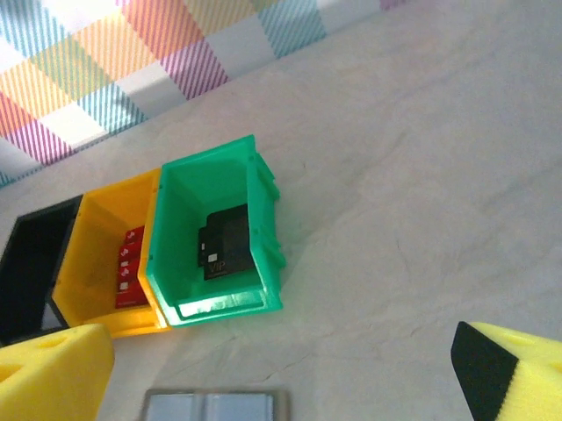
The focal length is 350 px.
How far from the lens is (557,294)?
268 mm

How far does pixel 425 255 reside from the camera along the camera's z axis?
12.64 inches

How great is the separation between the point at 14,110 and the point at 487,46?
738 mm

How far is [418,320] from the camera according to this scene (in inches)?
11.66

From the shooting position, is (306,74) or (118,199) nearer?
(118,199)

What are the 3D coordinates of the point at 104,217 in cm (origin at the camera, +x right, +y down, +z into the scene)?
(-22.3, 0.8, 44.6)

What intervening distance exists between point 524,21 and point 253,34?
0.360m

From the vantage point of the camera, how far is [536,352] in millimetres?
72

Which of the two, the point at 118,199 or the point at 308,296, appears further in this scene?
the point at 118,199

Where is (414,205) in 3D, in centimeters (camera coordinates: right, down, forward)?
(14.0, -0.6, 35.0)

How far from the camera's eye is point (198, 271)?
0.398 metres

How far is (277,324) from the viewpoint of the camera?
0.342 metres

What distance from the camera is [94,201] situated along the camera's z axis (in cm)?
43.5

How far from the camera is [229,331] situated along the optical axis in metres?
0.357

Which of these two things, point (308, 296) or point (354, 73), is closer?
point (308, 296)

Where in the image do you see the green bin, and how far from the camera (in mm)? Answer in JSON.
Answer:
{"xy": [268, 238], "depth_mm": 325}

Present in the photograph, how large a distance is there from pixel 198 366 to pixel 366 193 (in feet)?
0.834

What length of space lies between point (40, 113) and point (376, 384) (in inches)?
26.56
